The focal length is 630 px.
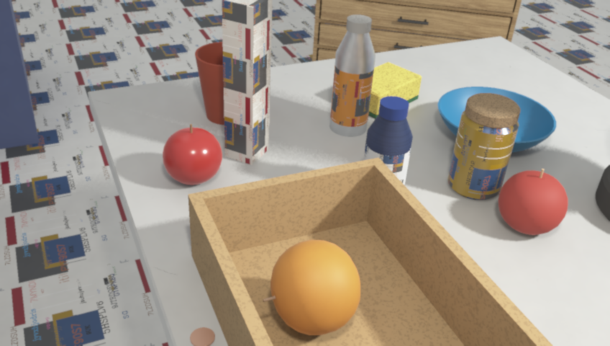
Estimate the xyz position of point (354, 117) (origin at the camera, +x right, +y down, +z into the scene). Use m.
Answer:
(0.064, -0.071, 0.816)

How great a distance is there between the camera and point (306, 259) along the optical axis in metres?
0.509

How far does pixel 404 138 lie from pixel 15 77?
1.624 m

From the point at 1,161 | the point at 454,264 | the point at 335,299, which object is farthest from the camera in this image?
the point at 1,161

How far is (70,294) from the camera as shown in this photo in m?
1.522

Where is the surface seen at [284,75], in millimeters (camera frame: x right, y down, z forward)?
(-32, -150, 976)

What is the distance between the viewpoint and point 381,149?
65.8 centimetres

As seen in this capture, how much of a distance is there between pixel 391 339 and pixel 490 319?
0.291 feet

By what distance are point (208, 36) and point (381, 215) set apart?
2400mm

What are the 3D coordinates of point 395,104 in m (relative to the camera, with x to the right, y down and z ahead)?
(0.094, -0.071, 0.650)

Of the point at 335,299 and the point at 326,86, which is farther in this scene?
the point at 326,86

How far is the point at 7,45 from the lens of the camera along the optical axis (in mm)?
1864

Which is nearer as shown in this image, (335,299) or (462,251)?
(335,299)

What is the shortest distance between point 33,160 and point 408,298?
1697mm

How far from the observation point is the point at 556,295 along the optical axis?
0.605m

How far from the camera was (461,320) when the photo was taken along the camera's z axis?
54.1 cm

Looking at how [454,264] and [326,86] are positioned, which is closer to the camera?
[454,264]

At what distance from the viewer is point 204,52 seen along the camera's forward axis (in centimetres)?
83.1

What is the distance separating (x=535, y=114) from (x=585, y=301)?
328 millimetres

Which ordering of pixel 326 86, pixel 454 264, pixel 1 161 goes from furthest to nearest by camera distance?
pixel 1 161, pixel 326 86, pixel 454 264

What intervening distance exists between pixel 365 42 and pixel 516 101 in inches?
9.92

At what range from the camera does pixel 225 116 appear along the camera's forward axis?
743 millimetres

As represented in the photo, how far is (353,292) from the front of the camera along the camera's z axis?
1.679ft
